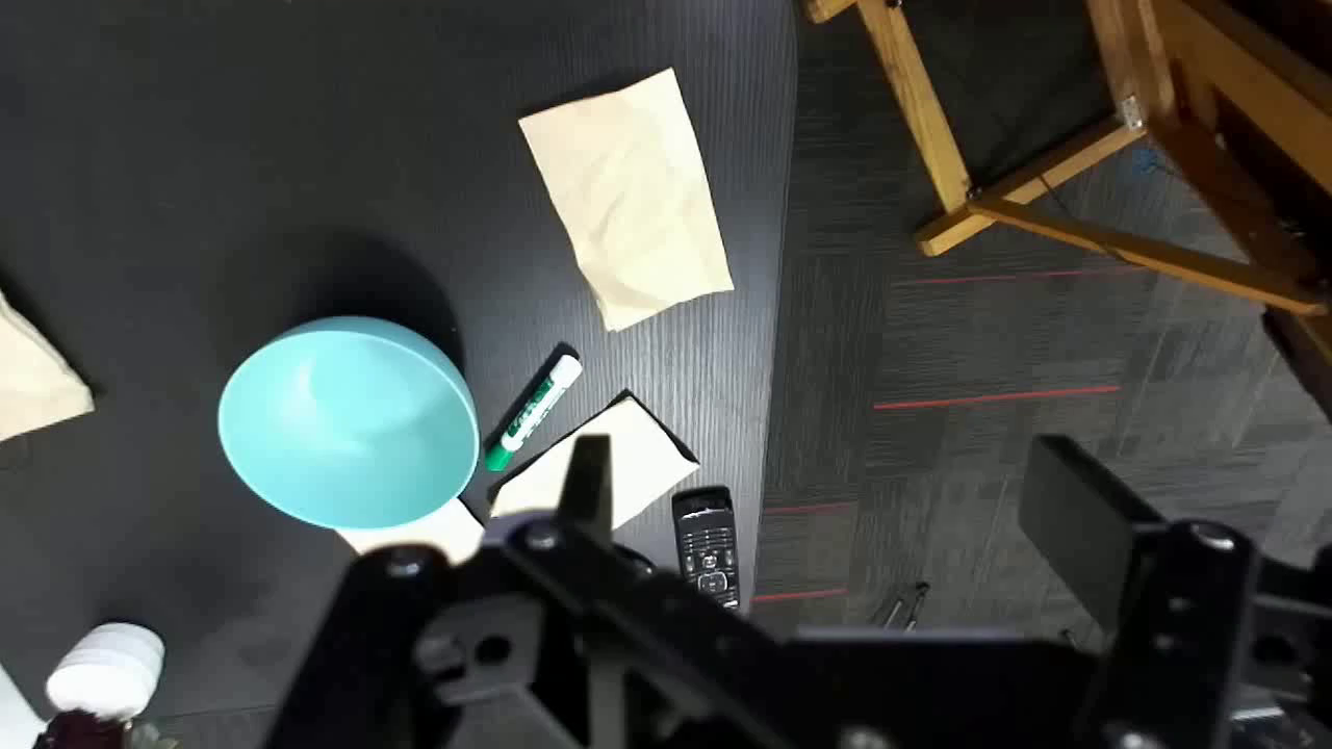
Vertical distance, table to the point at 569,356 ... 0.0 cm
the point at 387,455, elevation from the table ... 1.6 cm
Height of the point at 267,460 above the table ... 5.8 cm
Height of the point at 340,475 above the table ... 3.5 cm
